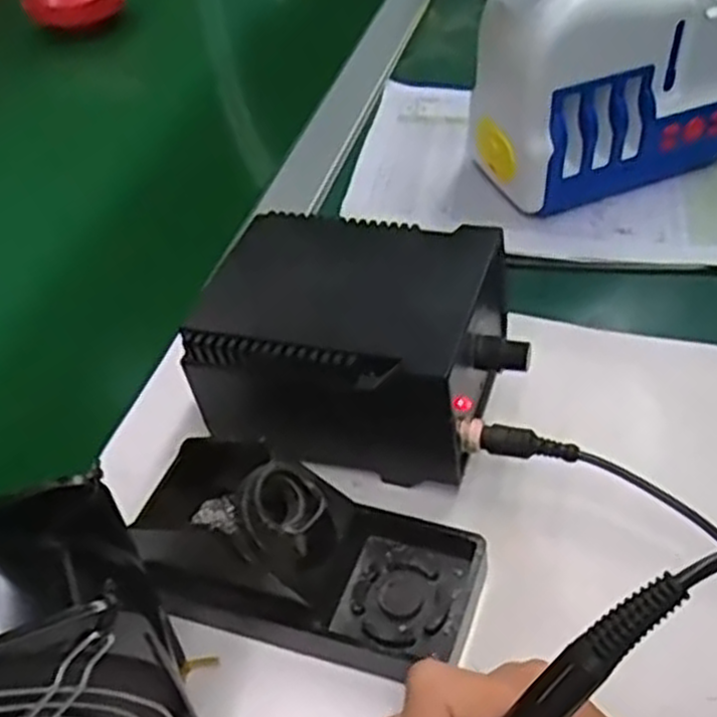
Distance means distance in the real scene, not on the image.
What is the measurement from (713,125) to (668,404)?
0.214m

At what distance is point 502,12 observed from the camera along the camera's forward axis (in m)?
0.508

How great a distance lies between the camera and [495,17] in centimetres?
51.8

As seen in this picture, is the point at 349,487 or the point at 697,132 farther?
the point at 697,132

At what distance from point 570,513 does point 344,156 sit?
13.10 inches

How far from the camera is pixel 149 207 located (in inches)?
30.84

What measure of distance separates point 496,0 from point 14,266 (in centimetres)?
48.8

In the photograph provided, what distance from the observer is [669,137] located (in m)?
0.550

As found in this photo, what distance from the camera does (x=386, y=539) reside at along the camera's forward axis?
0.394 meters

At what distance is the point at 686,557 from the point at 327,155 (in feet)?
1.269

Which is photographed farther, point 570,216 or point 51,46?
point 51,46

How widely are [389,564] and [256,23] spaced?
0.893 m

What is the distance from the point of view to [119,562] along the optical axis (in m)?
0.288

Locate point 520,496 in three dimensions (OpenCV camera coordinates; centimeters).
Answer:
(8.5, 7.2, 41.0)

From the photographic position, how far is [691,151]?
566 millimetres

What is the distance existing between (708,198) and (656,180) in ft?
0.130

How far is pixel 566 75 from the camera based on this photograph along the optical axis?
513 mm

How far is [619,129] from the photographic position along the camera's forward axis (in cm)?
54.0

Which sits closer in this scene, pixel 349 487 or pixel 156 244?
pixel 349 487

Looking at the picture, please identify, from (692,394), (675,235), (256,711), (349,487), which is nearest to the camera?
(256,711)

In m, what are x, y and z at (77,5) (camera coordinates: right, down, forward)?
(-0.247, -0.313, 0.785)

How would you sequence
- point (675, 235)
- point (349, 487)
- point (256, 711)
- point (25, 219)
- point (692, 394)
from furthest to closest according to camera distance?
1. point (25, 219)
2. point (675, 235)
3. point (692, 394)
4. point (349, 487)
5. point (256, 711)

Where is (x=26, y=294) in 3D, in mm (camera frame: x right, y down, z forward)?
(-297, -55, 771)
